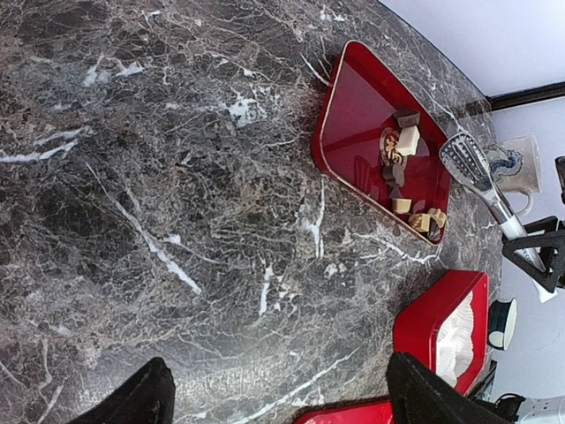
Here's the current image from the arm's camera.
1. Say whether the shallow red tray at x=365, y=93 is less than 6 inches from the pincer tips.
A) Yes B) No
B
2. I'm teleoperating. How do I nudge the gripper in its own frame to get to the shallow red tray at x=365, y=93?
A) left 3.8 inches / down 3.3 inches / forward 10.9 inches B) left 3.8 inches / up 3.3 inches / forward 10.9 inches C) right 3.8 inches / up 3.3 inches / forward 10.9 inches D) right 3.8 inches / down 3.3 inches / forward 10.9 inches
C
